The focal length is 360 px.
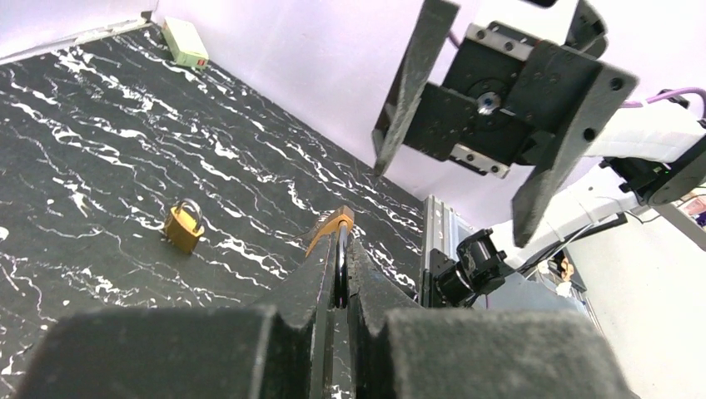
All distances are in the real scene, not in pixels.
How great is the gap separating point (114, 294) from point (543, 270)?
97.3 cm

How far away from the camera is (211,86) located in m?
0.705

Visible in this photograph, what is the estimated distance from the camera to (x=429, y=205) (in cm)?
86.0

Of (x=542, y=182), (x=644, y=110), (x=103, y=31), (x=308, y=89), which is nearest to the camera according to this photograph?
(x=542, y=182)

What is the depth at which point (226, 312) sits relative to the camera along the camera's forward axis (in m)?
0.034

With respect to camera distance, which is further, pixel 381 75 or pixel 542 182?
pixel 381 75

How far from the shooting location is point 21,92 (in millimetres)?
466

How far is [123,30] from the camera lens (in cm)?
66.9

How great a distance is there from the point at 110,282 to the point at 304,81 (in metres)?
0.562

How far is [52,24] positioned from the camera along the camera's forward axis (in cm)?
54.6

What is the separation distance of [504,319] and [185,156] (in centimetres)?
58.2

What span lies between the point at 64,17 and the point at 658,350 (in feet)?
9.802

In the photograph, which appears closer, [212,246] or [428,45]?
[428,45]

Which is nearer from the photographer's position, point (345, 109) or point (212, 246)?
point (212, 246)

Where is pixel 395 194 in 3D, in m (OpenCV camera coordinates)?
(0.111, -0.018, 0.816)

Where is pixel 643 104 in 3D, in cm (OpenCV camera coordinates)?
(33.9, -11.3, 40.5)

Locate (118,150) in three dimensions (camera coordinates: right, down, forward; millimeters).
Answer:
(-313, -73, 490)

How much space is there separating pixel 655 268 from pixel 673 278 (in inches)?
5.00

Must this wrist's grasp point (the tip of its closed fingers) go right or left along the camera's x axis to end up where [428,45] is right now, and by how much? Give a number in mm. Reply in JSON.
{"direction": "right", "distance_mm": 54}

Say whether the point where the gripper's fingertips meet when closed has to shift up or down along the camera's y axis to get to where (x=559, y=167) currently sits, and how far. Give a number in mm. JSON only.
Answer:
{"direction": "up", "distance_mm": 38}

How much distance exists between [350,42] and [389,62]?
0.286 ft

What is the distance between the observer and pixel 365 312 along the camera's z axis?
7.4 centimetres

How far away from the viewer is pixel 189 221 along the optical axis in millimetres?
430

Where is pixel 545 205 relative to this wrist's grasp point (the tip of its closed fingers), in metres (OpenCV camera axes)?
(0.115, -0.016, 0.053)

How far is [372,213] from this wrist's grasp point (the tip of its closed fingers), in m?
0.573

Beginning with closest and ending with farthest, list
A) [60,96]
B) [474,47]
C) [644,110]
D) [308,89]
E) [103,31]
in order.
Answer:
1. [474,47]
2. [644,110]
3. [60,96]
4. [103,31]
5. [308,89]

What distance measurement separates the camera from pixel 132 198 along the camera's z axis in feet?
1.488
